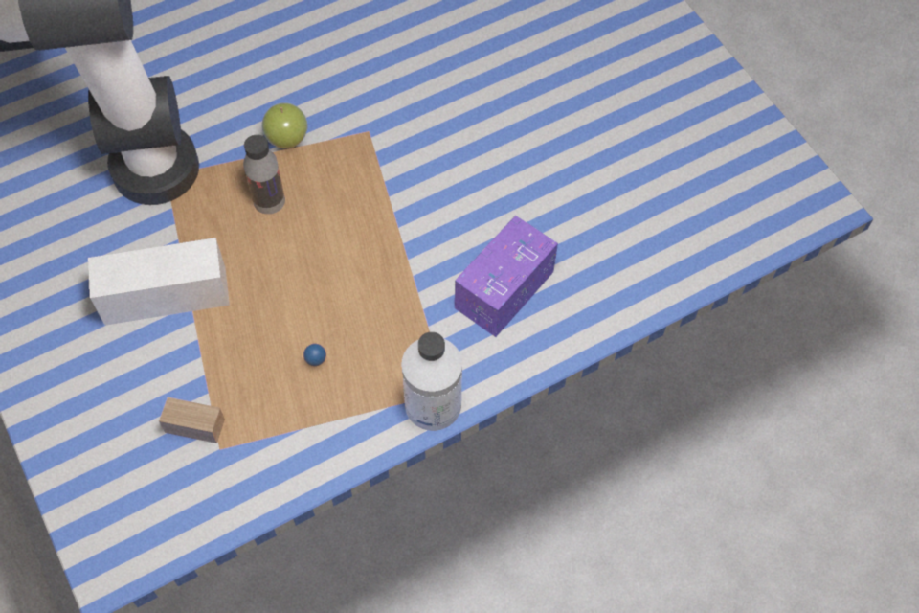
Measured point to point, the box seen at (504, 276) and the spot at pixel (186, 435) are 43 cm apart.
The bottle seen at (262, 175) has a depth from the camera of 151 cm.
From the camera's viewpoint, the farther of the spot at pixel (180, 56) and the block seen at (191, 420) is the spot at pixel (180, 56).
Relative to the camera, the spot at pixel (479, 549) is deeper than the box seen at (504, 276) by 59 cm.
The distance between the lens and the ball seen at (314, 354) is 145 cm.
